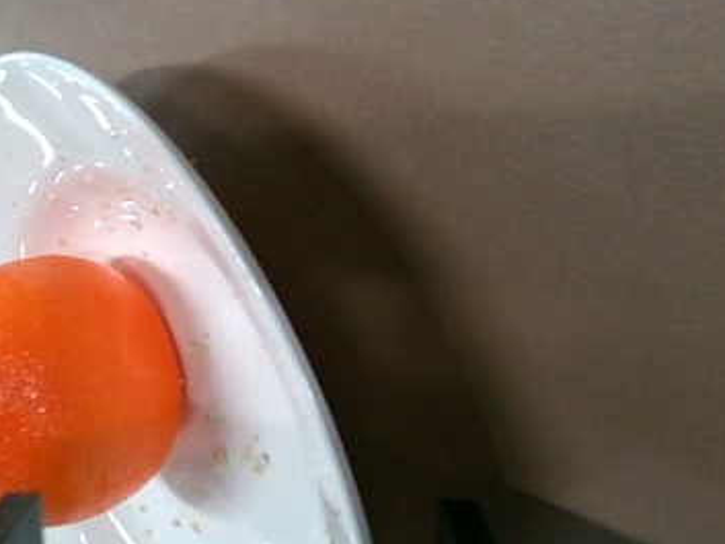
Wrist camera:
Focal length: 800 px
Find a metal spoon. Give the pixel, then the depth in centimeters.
can't see any metal spoon
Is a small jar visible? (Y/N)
N
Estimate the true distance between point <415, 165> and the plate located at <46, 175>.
about 12.4 centimeters
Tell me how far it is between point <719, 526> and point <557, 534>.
about 3.2 centimeters
